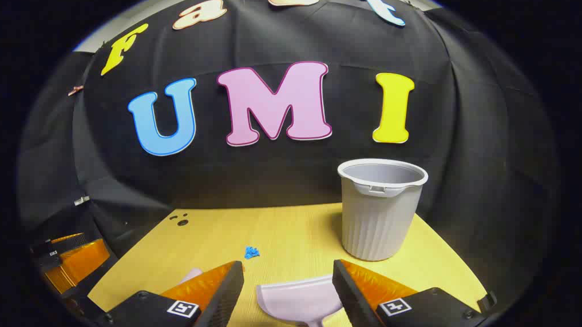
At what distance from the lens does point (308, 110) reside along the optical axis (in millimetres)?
601

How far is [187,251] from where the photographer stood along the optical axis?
1.544ft

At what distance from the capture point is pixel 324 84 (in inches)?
22.33

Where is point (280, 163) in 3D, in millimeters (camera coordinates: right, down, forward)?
(-40, -2, 681)

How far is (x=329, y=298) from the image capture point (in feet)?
0.909

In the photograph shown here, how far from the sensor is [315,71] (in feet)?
1.789

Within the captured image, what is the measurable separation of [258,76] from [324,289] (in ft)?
2.330

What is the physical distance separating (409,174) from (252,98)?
552 mm

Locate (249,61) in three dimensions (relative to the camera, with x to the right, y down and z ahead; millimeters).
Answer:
(-135, -401, 525)

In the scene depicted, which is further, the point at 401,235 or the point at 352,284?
the point at 401,235

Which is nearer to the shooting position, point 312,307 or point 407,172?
point 312,307

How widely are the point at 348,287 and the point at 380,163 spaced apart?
0.495m

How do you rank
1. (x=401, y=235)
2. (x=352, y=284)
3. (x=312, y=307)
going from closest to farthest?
1. (x=352, y=284)
2. (x=312, y=307)
3. (x=401, y=235)

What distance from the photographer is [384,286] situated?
0.263 ft

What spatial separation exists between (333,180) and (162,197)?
800mm

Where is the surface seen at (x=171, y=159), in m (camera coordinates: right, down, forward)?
(-0.495, -0.033, 0.653)

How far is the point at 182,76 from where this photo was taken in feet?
1.694

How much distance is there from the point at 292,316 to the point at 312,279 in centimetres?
12.0

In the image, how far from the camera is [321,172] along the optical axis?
2.300ft

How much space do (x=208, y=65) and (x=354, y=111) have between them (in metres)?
0.552

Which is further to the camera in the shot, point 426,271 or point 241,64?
point 241,64

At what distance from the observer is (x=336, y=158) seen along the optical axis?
67.7 cm

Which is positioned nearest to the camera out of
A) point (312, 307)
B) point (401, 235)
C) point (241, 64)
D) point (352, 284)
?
point (352, 284)
